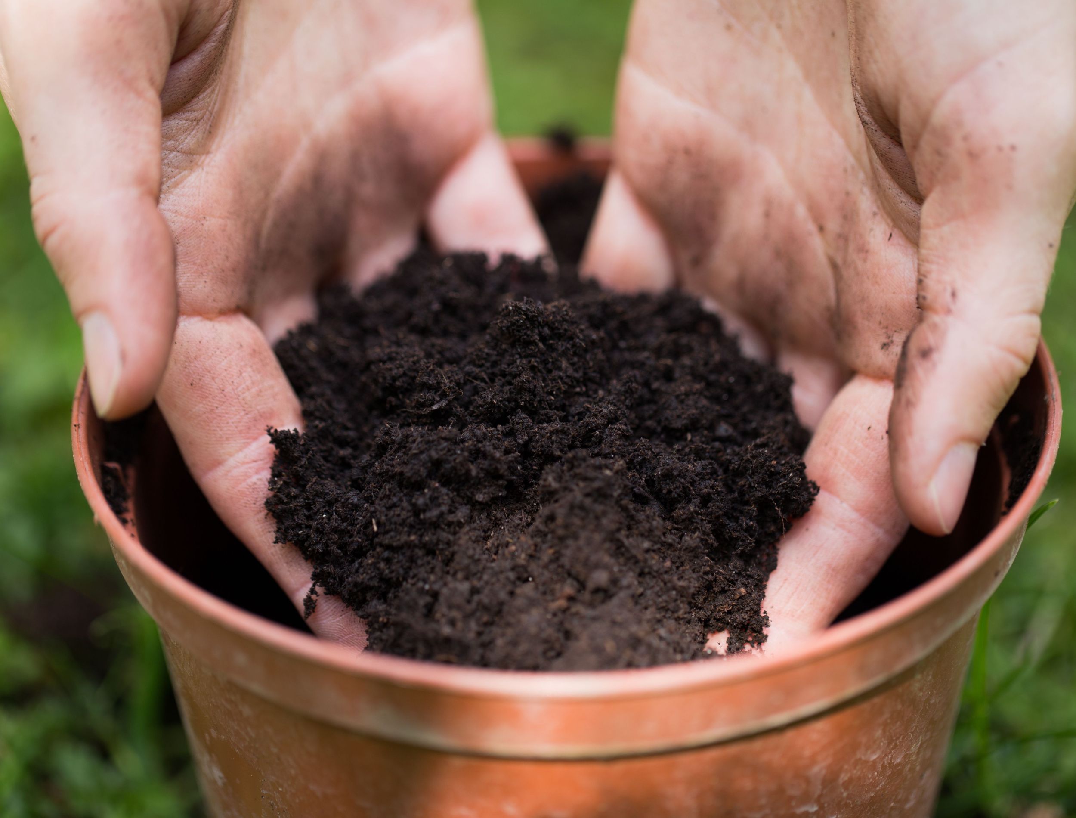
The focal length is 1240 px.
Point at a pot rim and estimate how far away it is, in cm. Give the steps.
Position in the image: (562, 679)
Edges: (162, 589), (1029, 513)
Size in the image = sqrt((1029 - 162)**2 + (589 - 513)**2) = 870 px
Real size ~ 16.0 cm
Distance from the camera = focal length * real size / size in the image = 1240 * 16.0 / 870 = 22.8 cm
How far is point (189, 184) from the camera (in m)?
0.303
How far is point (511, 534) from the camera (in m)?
0.277
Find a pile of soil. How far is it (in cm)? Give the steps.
Position in the image: (534, 467)
Edges: (271, 433), (801, 515)
Size in the image = sqrt((801 - 271)**2 + (515 - 433)**2) = 536 px
Real size ~ 12.6 cm
Distance from the camera = focal length * real size / size in the image = 1240 * 12.6 / 536 = 29.1 cm
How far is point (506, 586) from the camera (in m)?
0.263
